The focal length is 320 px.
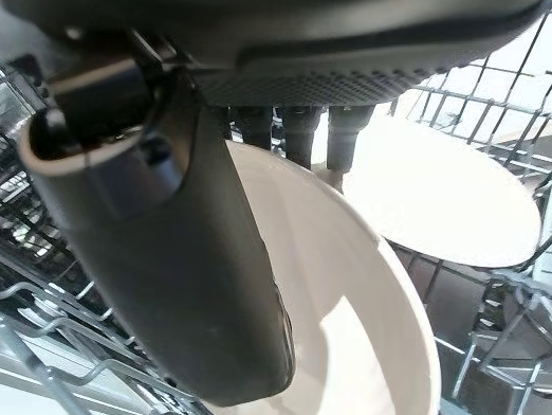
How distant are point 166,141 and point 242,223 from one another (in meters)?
0.027

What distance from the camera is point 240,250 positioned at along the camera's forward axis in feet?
0.230

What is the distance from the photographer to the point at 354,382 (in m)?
0.141

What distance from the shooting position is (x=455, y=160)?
27.2cm

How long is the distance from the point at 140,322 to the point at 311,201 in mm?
58

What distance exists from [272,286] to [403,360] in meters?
0.062

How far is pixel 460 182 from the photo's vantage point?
260mm

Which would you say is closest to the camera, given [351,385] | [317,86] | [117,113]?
[117,113]

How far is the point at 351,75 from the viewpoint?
0.067 m

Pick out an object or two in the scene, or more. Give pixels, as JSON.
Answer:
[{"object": "white plate", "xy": [353, 327]}]

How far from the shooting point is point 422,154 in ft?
0.913

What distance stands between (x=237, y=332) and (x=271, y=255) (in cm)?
5.1

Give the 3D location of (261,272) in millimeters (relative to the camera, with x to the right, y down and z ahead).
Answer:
(-4, 17, 82)

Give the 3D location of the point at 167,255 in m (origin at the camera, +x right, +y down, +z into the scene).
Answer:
(-0.020, 0.009, 0.059)

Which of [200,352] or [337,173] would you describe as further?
[337,173]

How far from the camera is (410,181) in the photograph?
260 millimetres

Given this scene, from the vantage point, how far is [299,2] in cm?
4.7

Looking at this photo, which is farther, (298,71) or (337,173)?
(337,173)
